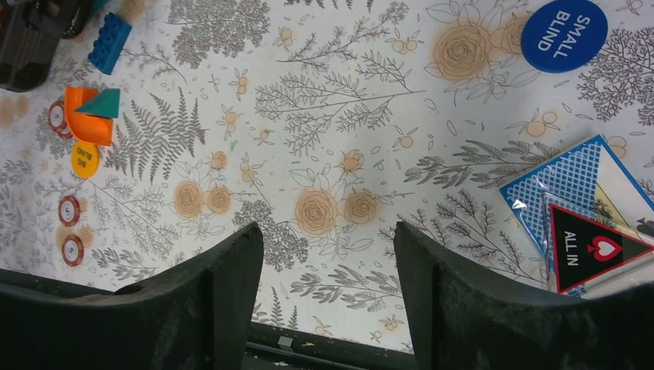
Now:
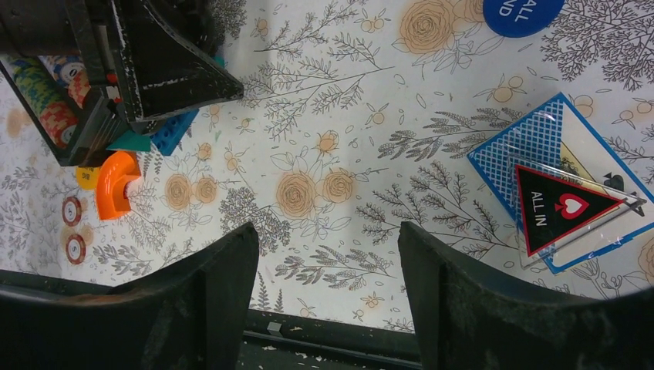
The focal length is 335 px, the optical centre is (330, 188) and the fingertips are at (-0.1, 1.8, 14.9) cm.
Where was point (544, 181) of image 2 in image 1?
[577, 221]
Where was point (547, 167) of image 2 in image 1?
[581, 208]
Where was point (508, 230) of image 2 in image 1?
[533, 263]
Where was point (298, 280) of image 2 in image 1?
[315, 298]
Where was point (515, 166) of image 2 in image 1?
[549, 204]
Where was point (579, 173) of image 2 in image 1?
[613, 216]
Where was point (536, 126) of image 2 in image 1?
[572, 166]
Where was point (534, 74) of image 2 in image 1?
[568, 111]
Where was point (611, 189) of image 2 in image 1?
[644, 234]
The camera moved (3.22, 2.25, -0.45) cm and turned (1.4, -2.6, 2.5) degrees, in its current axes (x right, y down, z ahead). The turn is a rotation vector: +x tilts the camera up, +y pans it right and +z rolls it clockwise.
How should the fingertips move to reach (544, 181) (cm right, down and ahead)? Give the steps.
In image 1: (577, 221)
Lens distortion: small
With the camera's turn undone = (577, 221) rotated by (-1.4, 2.6, -2.5) degrees = (603, 219)
Parallax in x = 603 - 544 = 59 px
Pixels from centre = 603 - 330 = 273 px
Depth = (focal length * move right - pixels from centre * move ahead) / parallax = (335 * 3.22 - 273 * (-0.45)) / 59 = (1078.7 - (-122.85)) / 59 = 1201.55 / 59 = 20.4 cm
Right of the camera ≈ 13.2 cm
Down from the camera ≈ -0.5 cm
Offset = (right, down, depth) - fingertips = (13.2, -0.5, 20.4) - (-0.1, 1.8, 14.9) = (13.3, -2.3, 5.5) cm
Between the fingers? no
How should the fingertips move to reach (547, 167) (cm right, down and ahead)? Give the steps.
In image 1: (581, 208)
Lens distortion: small
With the camera's turn undone = (581, 208) rotated by (-1.4, 2.6, -2.5) degrees = (607, 205)
Parallax in x = 607 - 547 = 60 px
Pixels from centre = 607 - 330 = 277 px
Depth = (focal length * move right - pixels from centre * move ahead) / parallax = (335 * 3.22 - 277 * (-0.45)) / 60 = (1078.7 - (-124.65)) / 60 = 1203.35 / 60 = 20.1 cm
Right of the camera ≈ 13.3 cm
Down from the camera ≈ -1.3 cm
Offset = (right, down, depth) - fingertips = (13.3, -1.3, 20.1) - (-0.1, 1.8, 14.9) = (13.4, -3.1, 5.2) cm
Between the fingers? no
